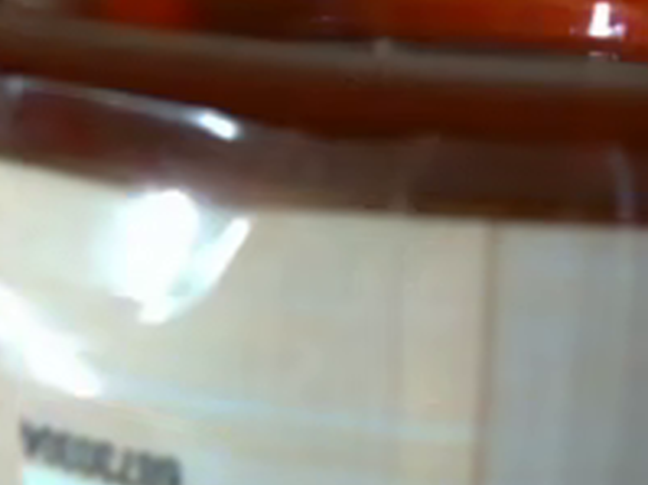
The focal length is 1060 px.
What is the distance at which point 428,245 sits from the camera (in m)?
0.042

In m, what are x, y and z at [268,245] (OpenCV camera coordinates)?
(-0.002, 0.000, 0.043)

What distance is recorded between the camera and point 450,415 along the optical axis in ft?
0.141

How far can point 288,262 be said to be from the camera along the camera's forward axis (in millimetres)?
43

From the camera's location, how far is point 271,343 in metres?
0.044

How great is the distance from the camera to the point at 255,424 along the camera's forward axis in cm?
4.5

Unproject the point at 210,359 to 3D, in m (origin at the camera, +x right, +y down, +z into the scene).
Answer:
(-0.005, 0.005, 0.045)

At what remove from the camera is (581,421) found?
4.3cm

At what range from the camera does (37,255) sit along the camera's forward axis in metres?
0.048

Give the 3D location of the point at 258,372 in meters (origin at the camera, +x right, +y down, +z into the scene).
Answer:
(-0.003, 0.005, 0.044)

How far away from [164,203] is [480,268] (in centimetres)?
1.3

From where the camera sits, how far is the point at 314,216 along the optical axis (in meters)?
0.043

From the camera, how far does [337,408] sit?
0.044 metres
